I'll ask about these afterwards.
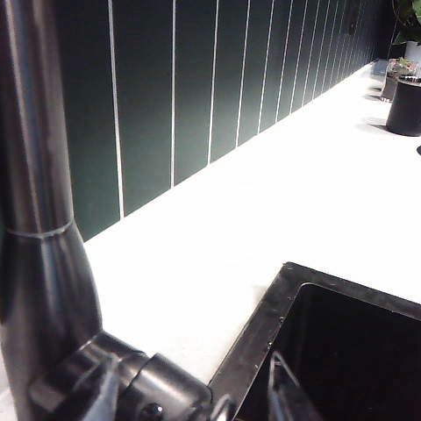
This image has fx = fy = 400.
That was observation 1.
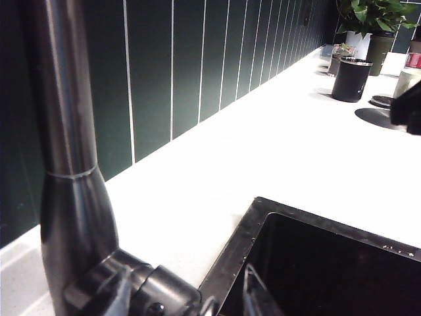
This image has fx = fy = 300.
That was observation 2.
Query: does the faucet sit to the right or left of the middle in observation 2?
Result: left
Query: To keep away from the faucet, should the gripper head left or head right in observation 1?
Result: right
